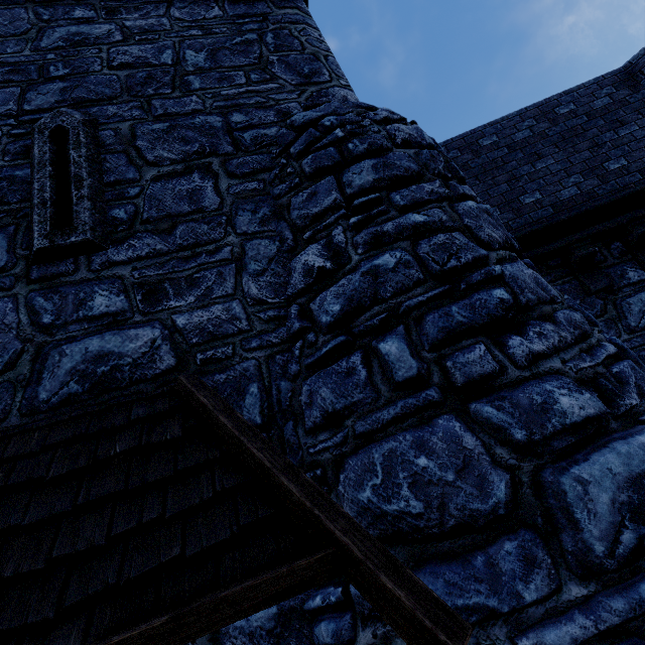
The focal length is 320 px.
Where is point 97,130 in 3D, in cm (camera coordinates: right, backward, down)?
(-265, -379, -226)

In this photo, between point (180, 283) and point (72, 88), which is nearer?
point (180, 283)

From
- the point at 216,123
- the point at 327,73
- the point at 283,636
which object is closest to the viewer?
the point at 283,636

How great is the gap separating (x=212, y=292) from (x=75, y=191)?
1826mm

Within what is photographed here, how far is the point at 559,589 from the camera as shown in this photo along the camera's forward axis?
1.60 meters

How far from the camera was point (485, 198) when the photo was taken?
5.89m

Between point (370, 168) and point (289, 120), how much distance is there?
1.46 metres

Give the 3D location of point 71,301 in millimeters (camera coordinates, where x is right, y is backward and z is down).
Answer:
(-2289, -2936, -188)

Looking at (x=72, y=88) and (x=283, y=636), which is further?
(x=72, y=88)

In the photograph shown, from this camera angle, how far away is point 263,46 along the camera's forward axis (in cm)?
470

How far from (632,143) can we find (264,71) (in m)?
6.39

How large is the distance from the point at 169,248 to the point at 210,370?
1363 millimetres

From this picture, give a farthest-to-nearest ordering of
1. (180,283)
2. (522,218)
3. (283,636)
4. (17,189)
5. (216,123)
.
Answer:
(522,218)
(216,123)
(17,189)
(180,283)
(283,636)

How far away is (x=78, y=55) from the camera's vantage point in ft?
14.2

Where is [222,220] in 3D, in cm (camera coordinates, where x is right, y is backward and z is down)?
(-106, -341, -108)

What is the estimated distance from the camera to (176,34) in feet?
15.3

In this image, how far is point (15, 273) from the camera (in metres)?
3.01

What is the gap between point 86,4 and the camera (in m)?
4.83

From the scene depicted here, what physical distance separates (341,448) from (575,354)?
1.82 meters

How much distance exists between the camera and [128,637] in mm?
1284

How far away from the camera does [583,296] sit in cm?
550

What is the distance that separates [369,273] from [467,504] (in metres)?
1.74
